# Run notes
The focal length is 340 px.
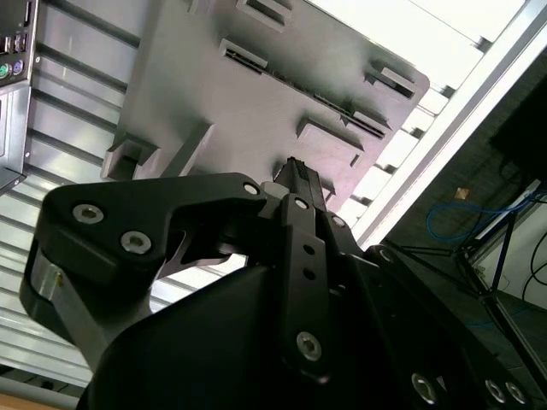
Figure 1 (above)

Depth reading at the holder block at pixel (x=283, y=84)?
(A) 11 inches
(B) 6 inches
A
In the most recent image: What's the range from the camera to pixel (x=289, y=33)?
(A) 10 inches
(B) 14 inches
A
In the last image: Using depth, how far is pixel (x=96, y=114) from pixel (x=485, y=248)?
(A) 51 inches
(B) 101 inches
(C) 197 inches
A
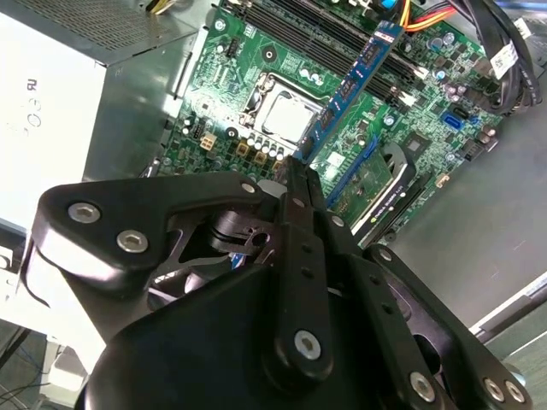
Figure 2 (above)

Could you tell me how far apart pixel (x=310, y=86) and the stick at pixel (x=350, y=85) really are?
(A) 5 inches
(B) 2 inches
A
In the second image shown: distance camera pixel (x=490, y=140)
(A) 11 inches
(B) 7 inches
A
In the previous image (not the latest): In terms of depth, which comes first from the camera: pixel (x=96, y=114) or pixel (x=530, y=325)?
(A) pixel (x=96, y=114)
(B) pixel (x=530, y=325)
A
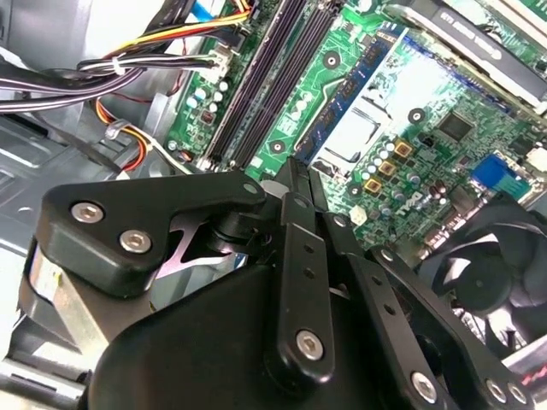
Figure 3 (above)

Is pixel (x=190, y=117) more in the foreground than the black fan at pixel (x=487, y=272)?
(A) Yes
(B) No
B
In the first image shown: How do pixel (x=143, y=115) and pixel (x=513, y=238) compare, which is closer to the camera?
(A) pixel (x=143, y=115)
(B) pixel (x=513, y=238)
A
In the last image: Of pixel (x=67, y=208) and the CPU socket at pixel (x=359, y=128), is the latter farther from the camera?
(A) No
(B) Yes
B
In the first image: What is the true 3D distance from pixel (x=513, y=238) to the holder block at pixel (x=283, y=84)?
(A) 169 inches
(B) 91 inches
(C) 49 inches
C
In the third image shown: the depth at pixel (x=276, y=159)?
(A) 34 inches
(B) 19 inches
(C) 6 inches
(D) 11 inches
D
